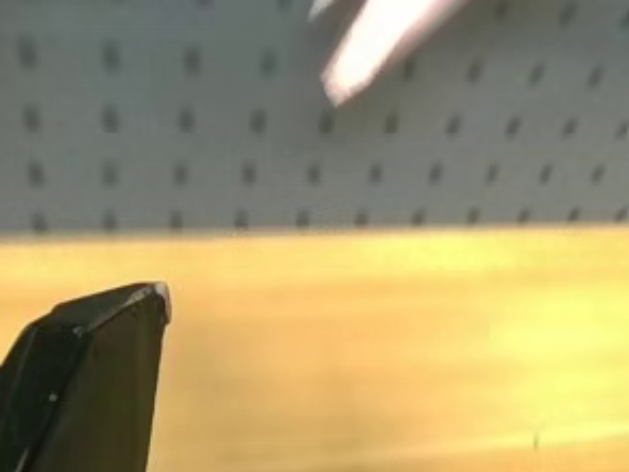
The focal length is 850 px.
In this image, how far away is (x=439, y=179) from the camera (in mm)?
329

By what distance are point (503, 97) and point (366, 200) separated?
0.066 meters

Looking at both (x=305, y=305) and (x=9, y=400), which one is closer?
(x=9, y=400)

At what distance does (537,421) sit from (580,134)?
0.113m

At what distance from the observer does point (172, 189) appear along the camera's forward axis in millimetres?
307

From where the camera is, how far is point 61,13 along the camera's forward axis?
246mm

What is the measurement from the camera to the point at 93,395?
8.0 centimetres

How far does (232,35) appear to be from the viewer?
0.261 metres

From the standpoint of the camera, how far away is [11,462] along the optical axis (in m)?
0.067

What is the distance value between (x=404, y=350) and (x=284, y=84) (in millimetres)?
104

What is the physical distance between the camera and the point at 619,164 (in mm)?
343

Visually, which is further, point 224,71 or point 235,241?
point 235,241

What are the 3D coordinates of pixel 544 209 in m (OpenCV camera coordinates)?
(0.097, -0.011, 0.355)

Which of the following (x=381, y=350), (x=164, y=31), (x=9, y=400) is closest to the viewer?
(x=9, y=400)

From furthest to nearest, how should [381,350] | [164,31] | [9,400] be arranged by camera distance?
[381,350], [164,31], [9,400]

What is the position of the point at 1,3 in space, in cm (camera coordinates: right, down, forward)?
(-8.8, -6.5, 24.1)

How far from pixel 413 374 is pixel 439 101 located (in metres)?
0.097

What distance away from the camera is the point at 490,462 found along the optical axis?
278mm

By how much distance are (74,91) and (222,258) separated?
86mm

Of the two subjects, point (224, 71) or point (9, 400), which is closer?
point (9, 400)

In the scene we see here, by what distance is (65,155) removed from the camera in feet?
0.940

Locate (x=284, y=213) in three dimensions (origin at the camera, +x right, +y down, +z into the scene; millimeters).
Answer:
(-11, -9, 327)

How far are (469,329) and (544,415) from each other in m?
0.043
